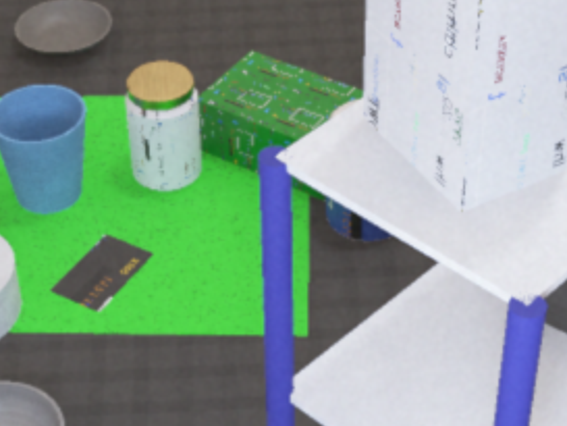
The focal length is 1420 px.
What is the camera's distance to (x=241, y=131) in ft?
4.35

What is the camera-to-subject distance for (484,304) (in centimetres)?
94.4

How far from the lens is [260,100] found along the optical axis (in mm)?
1333

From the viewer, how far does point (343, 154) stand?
76.9 centimetres

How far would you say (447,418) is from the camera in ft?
2.86

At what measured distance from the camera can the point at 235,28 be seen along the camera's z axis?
60.59 inches

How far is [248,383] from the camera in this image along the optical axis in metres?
1.15

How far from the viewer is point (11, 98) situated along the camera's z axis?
129.7 cm

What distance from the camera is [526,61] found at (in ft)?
2.26
